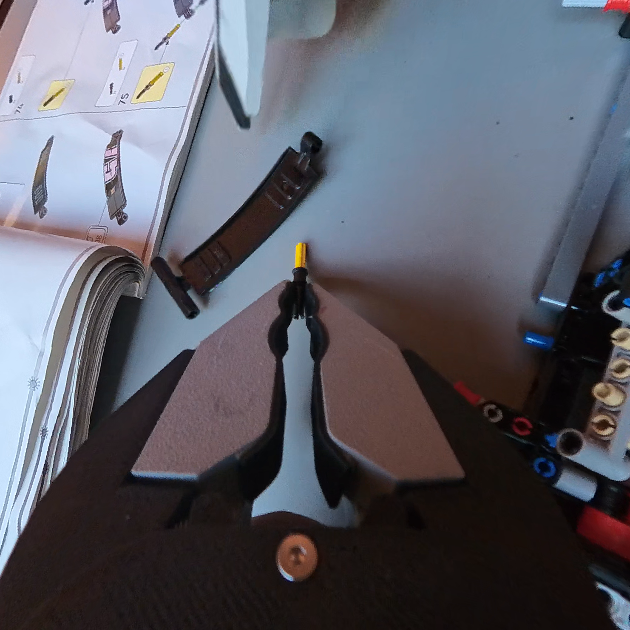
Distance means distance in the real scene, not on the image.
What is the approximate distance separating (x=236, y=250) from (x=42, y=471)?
132 mm

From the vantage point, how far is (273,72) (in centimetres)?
19.9

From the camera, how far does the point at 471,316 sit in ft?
0.456

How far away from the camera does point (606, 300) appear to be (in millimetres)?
99

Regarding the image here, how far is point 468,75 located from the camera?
16.6 cm

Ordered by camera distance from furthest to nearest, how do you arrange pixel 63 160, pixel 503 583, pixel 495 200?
pixel 63 160 > pixel 495 200 > pixel 503 583

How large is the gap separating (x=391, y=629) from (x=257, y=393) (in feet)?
0.162

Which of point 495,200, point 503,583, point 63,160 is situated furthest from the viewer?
point 63,160

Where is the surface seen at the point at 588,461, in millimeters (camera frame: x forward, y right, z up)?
(88, 68, -37)

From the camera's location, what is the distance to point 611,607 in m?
0.091

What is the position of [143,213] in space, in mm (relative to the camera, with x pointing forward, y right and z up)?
(193, -99, 58)

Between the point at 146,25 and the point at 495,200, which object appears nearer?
the point at 495,200

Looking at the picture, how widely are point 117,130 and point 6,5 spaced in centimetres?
25.8

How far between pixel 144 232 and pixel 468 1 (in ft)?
0.674

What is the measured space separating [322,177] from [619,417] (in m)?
0.146

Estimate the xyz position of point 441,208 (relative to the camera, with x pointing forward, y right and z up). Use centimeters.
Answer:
(15.3, 5.5, 4.7)

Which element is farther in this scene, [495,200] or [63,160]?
[63,160]

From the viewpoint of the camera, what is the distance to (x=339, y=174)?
17.1 cm

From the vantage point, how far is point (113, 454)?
0.066 m

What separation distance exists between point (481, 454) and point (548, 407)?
0.174 ft

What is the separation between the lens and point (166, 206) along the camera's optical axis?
19.0 centimetres

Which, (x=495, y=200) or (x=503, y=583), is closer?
(x=503, y=583)

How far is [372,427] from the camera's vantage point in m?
0.074
